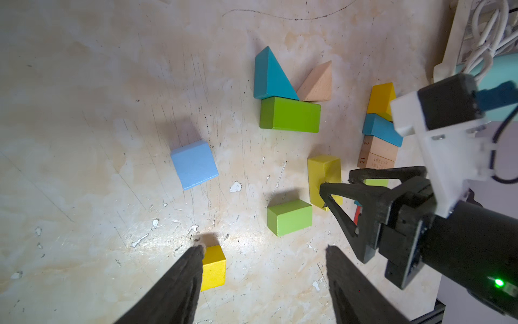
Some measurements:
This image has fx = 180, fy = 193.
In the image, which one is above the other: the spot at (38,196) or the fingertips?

The spot at (38,196)

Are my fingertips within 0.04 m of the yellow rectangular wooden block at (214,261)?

Nope

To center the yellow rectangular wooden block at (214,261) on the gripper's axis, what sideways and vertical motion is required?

0.043 m left, 0.073 m down

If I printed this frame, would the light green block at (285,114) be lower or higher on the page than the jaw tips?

Higher

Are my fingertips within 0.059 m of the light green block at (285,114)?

Nope

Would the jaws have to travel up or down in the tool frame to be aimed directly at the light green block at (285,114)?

Up

